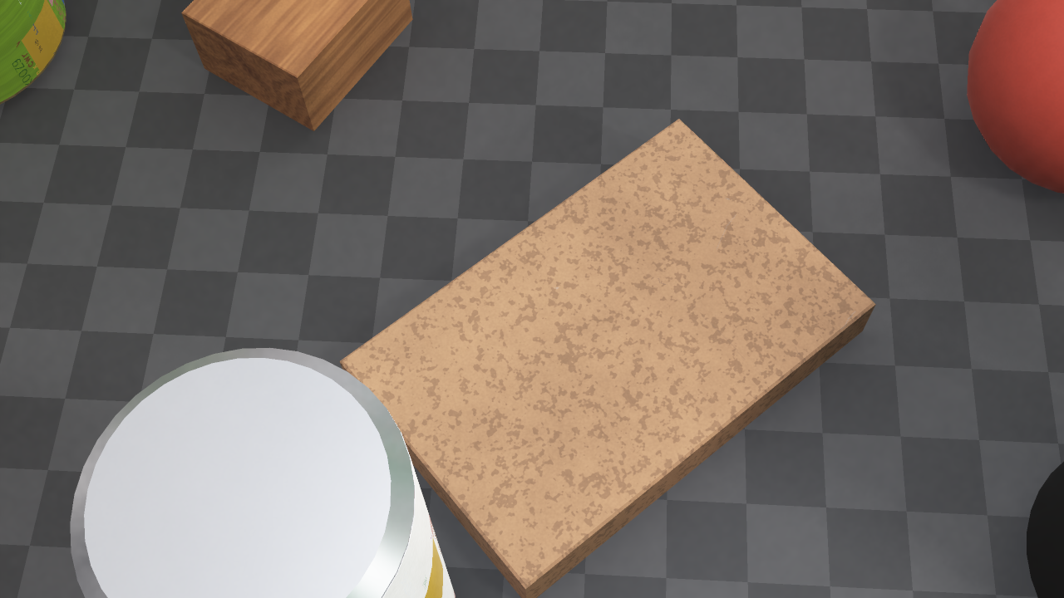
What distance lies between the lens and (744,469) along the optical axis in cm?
36.5

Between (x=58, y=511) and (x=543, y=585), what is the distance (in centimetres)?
14.3

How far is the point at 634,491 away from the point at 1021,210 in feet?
0.535

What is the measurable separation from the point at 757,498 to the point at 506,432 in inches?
2.97

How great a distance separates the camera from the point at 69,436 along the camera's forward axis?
14.76 inches

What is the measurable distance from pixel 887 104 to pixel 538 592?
20.2cm

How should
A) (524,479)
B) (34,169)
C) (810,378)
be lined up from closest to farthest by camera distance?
(524,479) < (810,378) < (34,169)

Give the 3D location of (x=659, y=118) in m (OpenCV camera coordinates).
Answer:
(0.043, -0.061, 0.421)

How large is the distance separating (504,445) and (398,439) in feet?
0.348

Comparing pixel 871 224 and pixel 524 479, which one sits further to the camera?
pixel 871 224

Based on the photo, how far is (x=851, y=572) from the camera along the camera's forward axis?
13.83 inches

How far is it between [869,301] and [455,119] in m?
0.150

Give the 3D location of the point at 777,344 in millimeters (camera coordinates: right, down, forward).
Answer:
(70, 13, 361)

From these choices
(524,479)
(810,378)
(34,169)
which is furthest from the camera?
(34,169)

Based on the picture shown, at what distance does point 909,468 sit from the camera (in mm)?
364

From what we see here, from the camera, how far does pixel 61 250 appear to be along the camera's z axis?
0.404 m

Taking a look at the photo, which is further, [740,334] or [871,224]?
[871,224]

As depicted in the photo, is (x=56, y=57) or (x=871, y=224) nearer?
(x=871, y=224)

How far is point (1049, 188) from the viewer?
1.271 ft

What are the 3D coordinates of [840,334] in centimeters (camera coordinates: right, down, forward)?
(9.0, 1.0, 36.5)

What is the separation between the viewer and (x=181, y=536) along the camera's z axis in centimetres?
23.5

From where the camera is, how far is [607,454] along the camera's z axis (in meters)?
0.347

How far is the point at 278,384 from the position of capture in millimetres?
248
